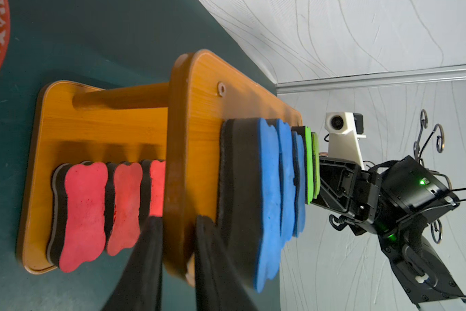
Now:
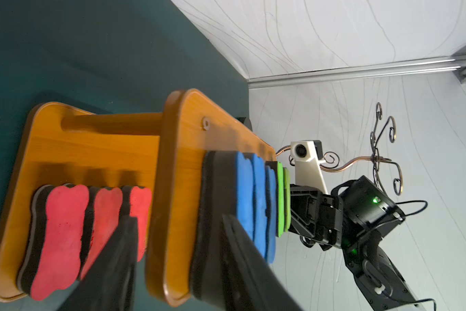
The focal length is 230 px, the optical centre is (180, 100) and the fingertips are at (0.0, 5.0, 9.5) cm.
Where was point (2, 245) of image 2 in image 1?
[28, 223]
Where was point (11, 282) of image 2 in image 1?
[41, 256]
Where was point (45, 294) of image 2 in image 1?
[74, 266]
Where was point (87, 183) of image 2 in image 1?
[106, 160]
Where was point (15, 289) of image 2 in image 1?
[45, 262]
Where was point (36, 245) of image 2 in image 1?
[60, 222]
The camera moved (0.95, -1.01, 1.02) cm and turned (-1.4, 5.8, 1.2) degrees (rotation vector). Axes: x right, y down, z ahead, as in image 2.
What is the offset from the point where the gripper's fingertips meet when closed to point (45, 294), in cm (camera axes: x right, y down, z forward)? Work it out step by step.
Same point in image 1: (74, 266)
Lens distortion: small
Without the rotation = (74, 266) rotated by (1.4, -5.8, -1.2) degrees = (50, 269)
Disparity in y = 269 - 294 = -25 px
Pixels from centre = 269 - 100 = 169 px
Depth = (focal length × move down - pixels from centre × move ahead) / disparity = (230 × (-1.01) - 169 × 1.02) / (-25) = (-232.3 - 172.38) / (-25) = -404.68 / (-25) = 16.2 cm
Right of the camera ≈ -9.5 cm
Down from the camera ≈ 12.9 cm
Offset = (right, down, depth) - fingertips = (-9.5, 12.9, 16.2) - (0.0, 5.0, 9.5) = (-9.5, 7.9, 6.7) cm
Between the fingers? no
